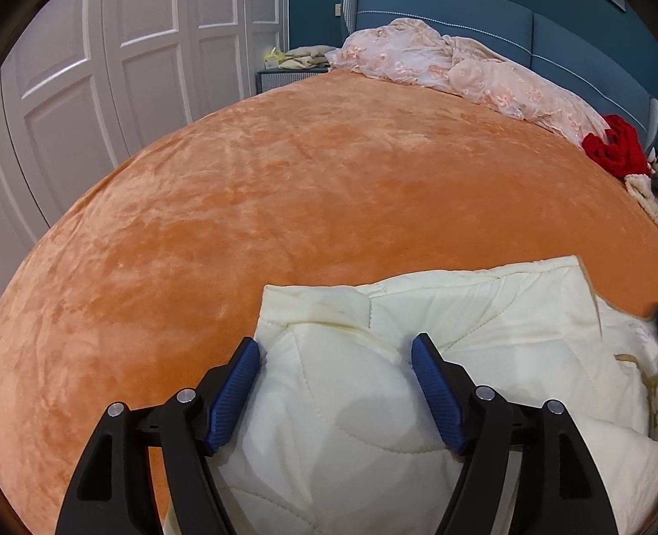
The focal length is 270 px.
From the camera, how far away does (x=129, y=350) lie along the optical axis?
108 mm

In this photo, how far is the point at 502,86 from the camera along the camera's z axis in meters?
0.602

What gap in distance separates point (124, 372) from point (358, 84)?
78.0 cm

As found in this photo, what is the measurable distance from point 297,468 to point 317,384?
0.036 m

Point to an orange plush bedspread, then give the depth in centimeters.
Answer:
[292,192], 20.6 centimeters

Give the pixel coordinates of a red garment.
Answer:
(616, 147)

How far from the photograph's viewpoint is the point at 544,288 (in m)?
0.127

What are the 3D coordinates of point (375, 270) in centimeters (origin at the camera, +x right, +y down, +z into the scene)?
(2.7, 0.2, 15.2)

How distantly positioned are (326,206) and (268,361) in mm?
123

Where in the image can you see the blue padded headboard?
[593, 59]

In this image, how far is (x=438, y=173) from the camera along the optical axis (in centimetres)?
24.3

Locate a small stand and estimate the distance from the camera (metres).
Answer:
(283, 78), 1.156 metres

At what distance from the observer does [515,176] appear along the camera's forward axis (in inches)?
10.43

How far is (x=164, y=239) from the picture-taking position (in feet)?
0.545

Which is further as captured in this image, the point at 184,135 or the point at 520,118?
the point at 520,118

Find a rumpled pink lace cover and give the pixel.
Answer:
(463, 78)

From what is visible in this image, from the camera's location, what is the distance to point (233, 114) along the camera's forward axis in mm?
386

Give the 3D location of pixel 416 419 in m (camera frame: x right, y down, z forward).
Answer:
(0.034, 0.059, 0.089)

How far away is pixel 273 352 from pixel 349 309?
0.039 m

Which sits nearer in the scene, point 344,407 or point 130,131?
point 344,407

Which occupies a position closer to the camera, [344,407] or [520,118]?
[344,407]

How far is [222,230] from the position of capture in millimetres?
172
